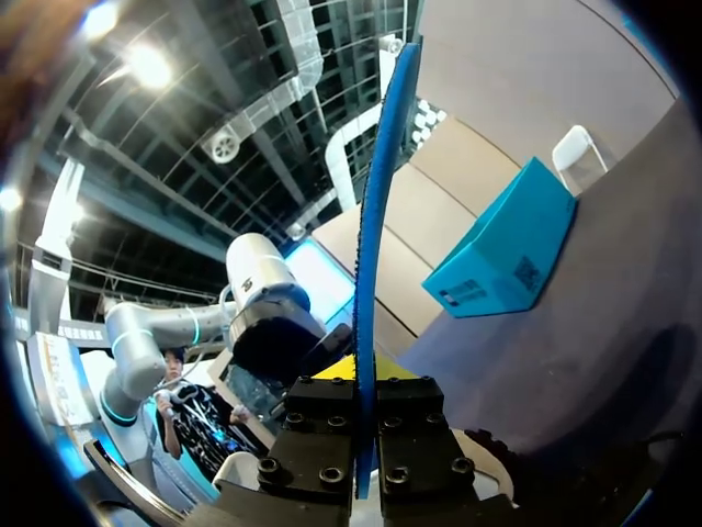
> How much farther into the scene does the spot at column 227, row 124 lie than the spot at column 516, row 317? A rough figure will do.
2.1 m
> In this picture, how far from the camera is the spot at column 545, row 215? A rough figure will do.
0.3 m
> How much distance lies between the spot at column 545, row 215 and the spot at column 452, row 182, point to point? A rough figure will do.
2.3 m
